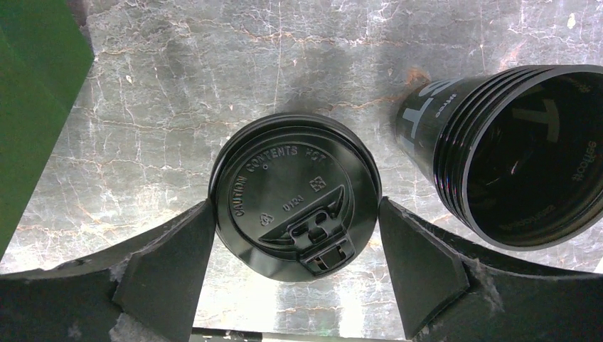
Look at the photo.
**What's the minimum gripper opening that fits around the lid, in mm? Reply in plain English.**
78 mm, roughly.

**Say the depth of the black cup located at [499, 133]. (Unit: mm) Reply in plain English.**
It's roughly 213 mm from the lens.

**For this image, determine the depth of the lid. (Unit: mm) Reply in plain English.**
About 141 mm from the camera.

